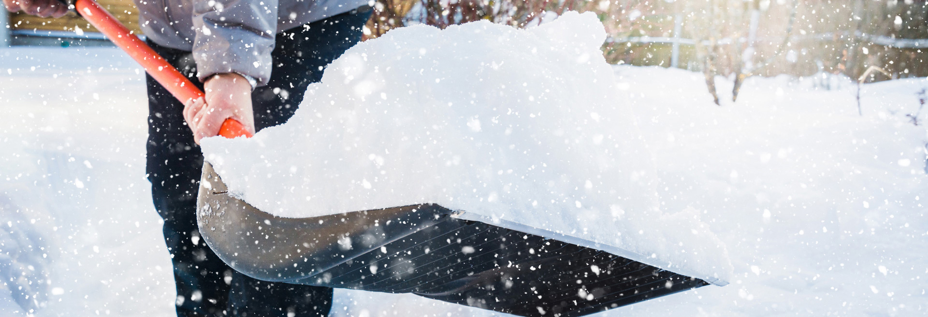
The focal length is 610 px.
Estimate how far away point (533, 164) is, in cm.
56.0
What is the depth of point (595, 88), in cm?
65.6
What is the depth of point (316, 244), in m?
0.591
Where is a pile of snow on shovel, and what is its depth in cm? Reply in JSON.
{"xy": [473, 142], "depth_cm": 55.6}
